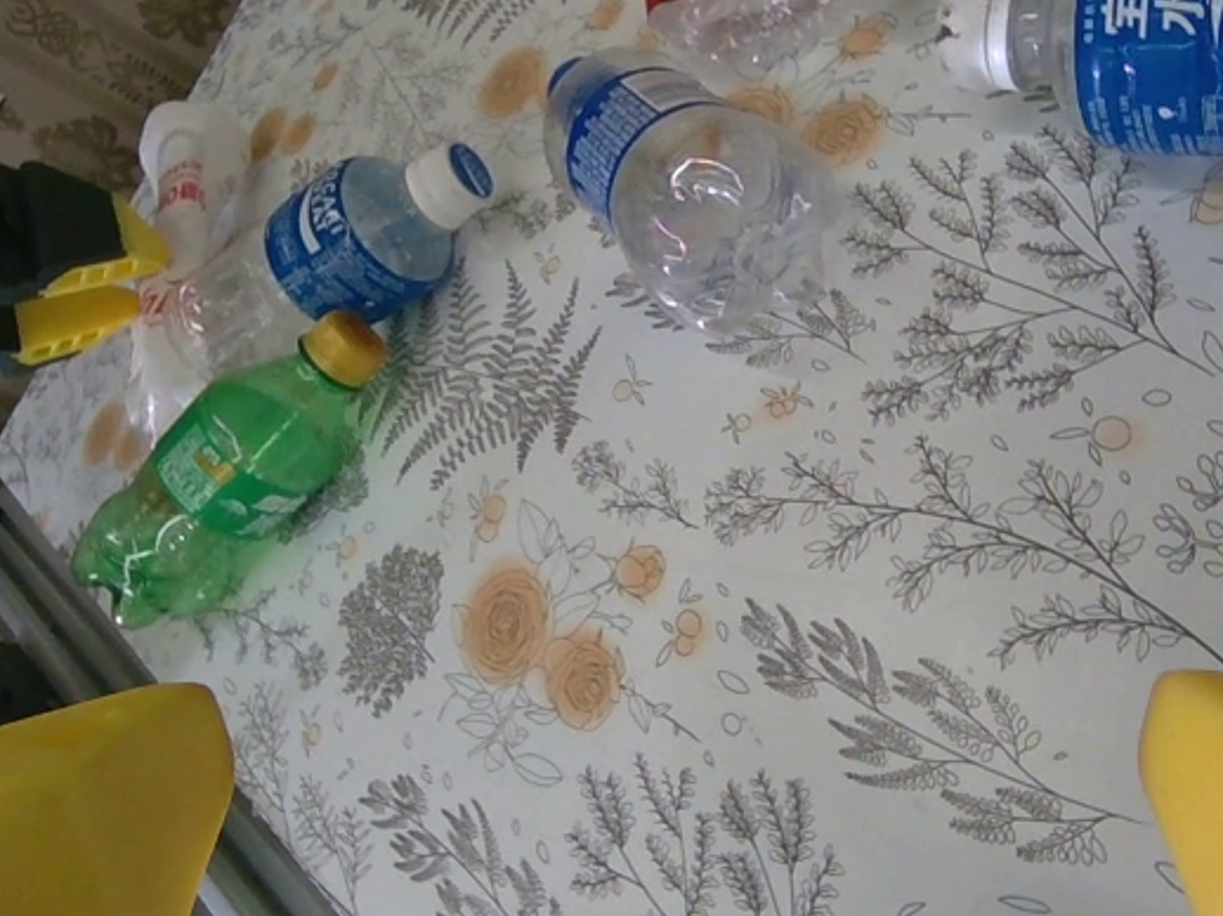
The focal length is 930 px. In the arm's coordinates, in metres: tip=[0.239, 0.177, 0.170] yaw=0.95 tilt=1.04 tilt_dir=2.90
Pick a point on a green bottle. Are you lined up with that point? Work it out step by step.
Green bottle: pixel (216, 489)
Going straight down, the gripper lands at: (1055, 791)
Offset right in the image ≈ -0.281 m
Offset up in the image ≈ 0.120 m
Image right, in the arm's axes = (cos(yaw), sin(yaw)) = (cos(0.95), sin(0.95)) = (0.582, 0.813)
Image up, in the arm's axes = (-sin(yaw), cos(yaw)) = (-0.813, 0.582)
Move = offset right * image right + offset up * image up = -0.281 * (0.582, 0.813) + 0.120 * (-0.813, 0.582) = (-0.261, -0.159) m
Goal = tip + move = (0.239, 0.177) + (-0.261, -0.159) = (-0.022, 0.018) m
Distance to move = sqrt((-0.261)^2 + (-0.159)^2) = 0.306 m
Lined up (within 0.02 m)? 0.306 >= 0.02, so no
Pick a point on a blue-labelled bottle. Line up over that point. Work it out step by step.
Blue-labelled bottle: pixel (360, 234)
Going straight down, the gripper lands at: (1055, 791)
Offset right in the image ≈ -0.205 m
Offset up in the image ≈ 0.206 m
Image right, in the arm's axes = (cos(yaw), sin(yaw)) = (cos(0.95), sin(0.95)) = (0.582, 0.813)
Image up, in the arm's axes = (-sin(yaw), cos(yaw)) = (-0.813, 0.582)
Move = offset right * image right + offset up * image up = -0.205 * (0.582, 0.813) + 0.206 * (-0.813, 0.582) = (-0.287, -0.047) m
Goal = tip + move = (0.239, 0.177) + (-0.287, -0.047) = (-0.048, 0.130) m
Distance to move = sqrt((-0.287)^2 + (-0.047)^2) = 0.291 m
Lined up before the move (within 0.02 m)? 0.291 >= 0.02, so no
